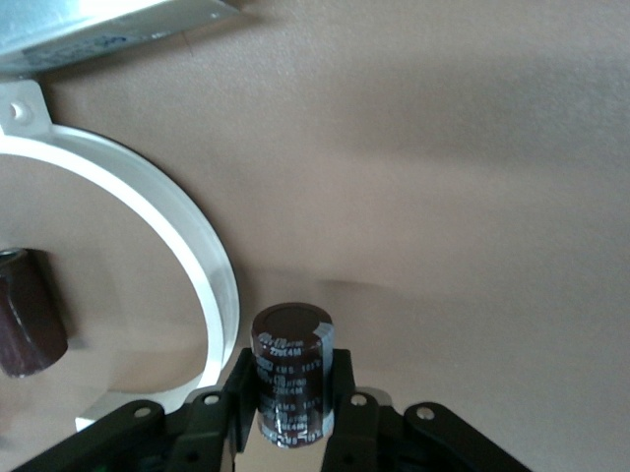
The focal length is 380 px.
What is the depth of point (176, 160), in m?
0.164
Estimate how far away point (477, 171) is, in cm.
14.7
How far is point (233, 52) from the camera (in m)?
0.143
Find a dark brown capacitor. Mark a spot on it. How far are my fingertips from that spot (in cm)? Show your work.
Where the fingertips would meet: pixel (294, 384), depth ~ 16.4 cm
Dark brown capacitor: pixel (291, 374), depth ~ 12.8 cm
Forward = object depth - fingertip depth = 12.8 - 16.4 = -3.6 cm
Right of the fingertips ~ 0.2 cm
Down from the fingertips ~ -1.7 cm
Straight-line distance = sqrt(forward**2 + right**2 + down**2) = sqrt((-3.6)**2 + 0.2**2 + (-1.7)**2) = 4.0 cm
